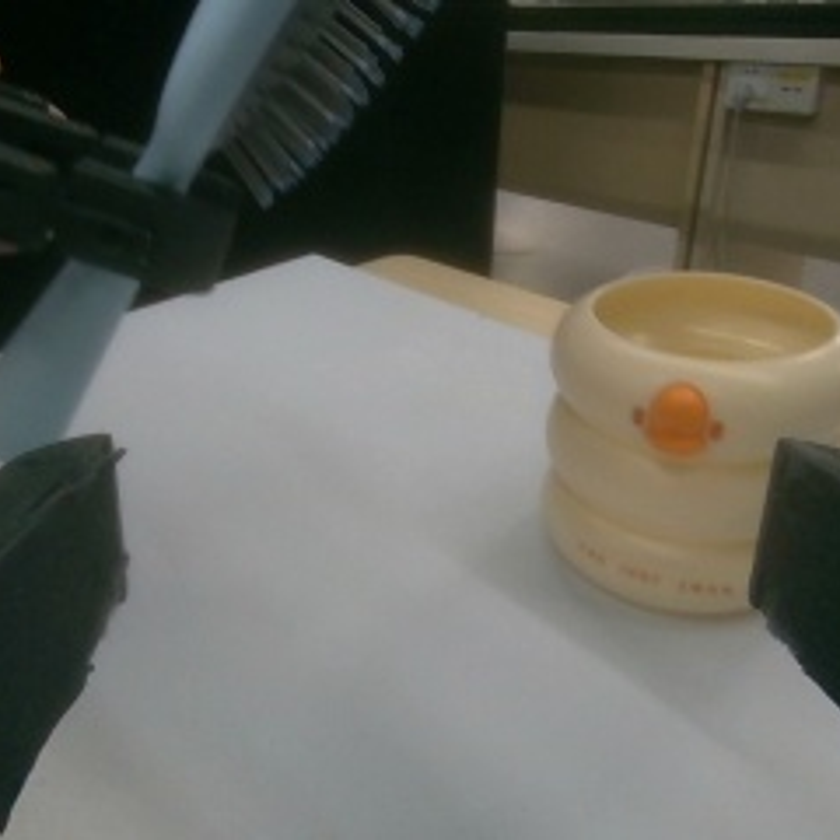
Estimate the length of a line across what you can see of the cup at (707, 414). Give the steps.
Actual size: about 12.7 cm
Opposite edges: (696, 609), (716, 277)
Size in the image = sqrt((716 - 696)^2 + (609 - 277)^2) = 333 px
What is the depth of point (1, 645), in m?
0.068
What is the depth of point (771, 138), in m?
1.536
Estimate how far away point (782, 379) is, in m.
0.227
